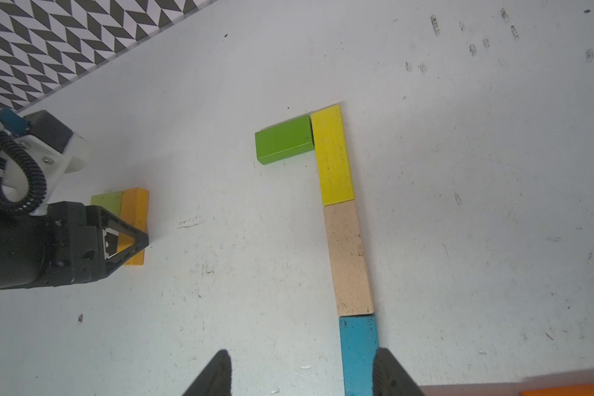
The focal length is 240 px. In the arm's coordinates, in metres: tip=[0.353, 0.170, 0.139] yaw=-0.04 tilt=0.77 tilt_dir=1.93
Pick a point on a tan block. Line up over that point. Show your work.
Tan block: at (348, 258)
Going straight down, the gripper lands at: (339, 324)
Error right in the image ≈ 0.009 m
Error up in the image ≈ 0.048 m
Image right, in the arm's axes = (cos(yaw), sin(yaw)) = (cos(-0.04), sin(-0.04)) = (0.999, -0.040)
Image up, in the arm's axes = (-sin(yaw), cos(yaw)) = (0.040, 0.999)
Move = error right × image right + error up × image up = 0.009 × (0.999, -0.040) + 0.048 × (0.040, 0.999) = (0.011, 0.048) m
New position = tip + move = (0.353, 0.170) + (0.011, 0.048) = (0.364, 0.218) m
Distance to move = √(0.011² + 0.048²) = 0.049 m
Already lined up (within 0.02 m)? 0.049 ≥ 0.02, so no
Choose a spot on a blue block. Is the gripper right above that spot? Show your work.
Blue block: at (360, 359)
Going straight down, the gripper lands at: (339, 324)
Error right in the image ≈ 0.014 m
Error up in the image ≈ -0.023 m
Image right, in the arm's axes = (cos(yaw), sin(yaw)) = (cos(-0.04), sin(-0.04)) = (0.999, -0.040)
Image up, in the arm's axes = (-sin(yaw), cos(yaw)) = (0.040, 0.999)
Move = error right × image right + error up × image up = 0.014 × (0.999, -0.040) + (-0.023) × (0.040, 0.999) = (0.013, -0.024) m
New position = tip + move = (0.353, 0.170) + (0.013, -0.024) = (0.366, 0.146) m
Distance to move = √(0.013² + (-0.024)²) = 0.027 m
Lined up (within 0.02 m)? 0.027 ≥ 0.02, so no
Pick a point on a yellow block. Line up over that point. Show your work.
Yellow block: at (332, 154)
Going straight down, the gripper lands at: (339, 324)
Error right in the image ≈ 0.000 m
Error up in the image ≈ 0.137 m
Image right, in the arm's axes = (cos(yaw), sin(yaw)) = (cos(-0.04), sin(-0.04)) = (0.999, -0.040)
Image up, in the arm's axes = (-sin(yaw), cos(yaw)) = (0.040, 0.999)
Move = error right × image right + error up × image up = 0.000 × (0.999, -0.040) + 0.137 × (0.040, 0.999) = (0.005, 0.137) m
New position = tip + move = (0.353, 0.170) + (0.005, 0.137) = (0.358, 0.307) m
Distance to move = √(0.005² + 0.137²) = 0.137 m
Already lined up (within 0.02 m)? 0.137 ≥ 0.02, so no
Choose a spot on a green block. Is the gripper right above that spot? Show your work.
Green block: at (283, 138)
Going straight down, the gripper lands at: (339, 324)
Error right in the image ≈ -0.046 m
Error up in the image ≈ 0.158 m
Image right, in the arm's axes = (cos(yaw), sin(yaw)) = (cos(-0.04), sin(-0.04)) = (0.999, -0.040)
Image up, in the arm's axes = (-sin(yaw), cos(yaw)) = (0.040, 0.999)
Move = error right × image right + error up × image up = -0.046 × (0.999, -0.040) + 0.158 × (0.040, 0.999) = (-0.040, 0.160) m
New position = tip + move = (0.353, 0.170) + (-0.040, 0.160) = (0.313, 0.330) m
Distance to move = √((-0.040)² + 0.160²) = 0.165 m
Lined up (within 0.02 m)? 0.165 ≥ 0.02, so no
